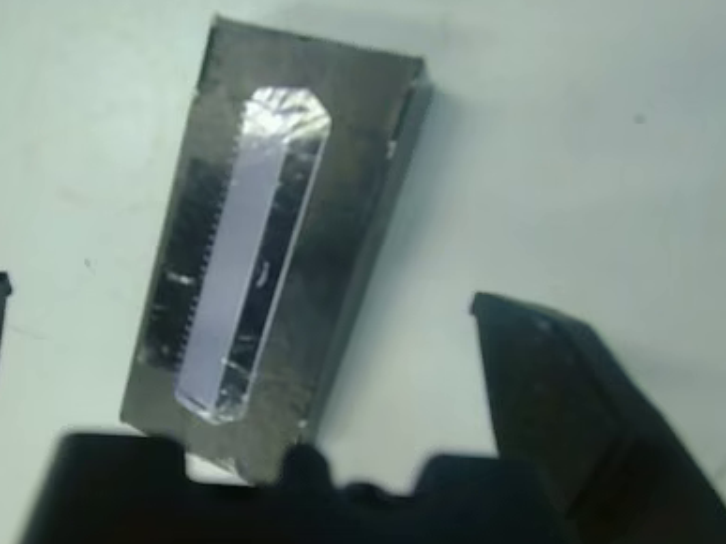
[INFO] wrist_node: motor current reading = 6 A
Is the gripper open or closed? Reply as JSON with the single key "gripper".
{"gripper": "open"}
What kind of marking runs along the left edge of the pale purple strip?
A row of small, evenly spaced light tick-like marks runs along it.
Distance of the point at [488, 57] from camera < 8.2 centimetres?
No
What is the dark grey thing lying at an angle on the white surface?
It looks like a rectangular box or block with a long, shiny panel on its top face.
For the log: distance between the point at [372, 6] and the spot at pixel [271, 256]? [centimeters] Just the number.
7.7
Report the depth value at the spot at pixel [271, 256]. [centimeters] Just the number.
15.3
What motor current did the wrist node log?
6 A
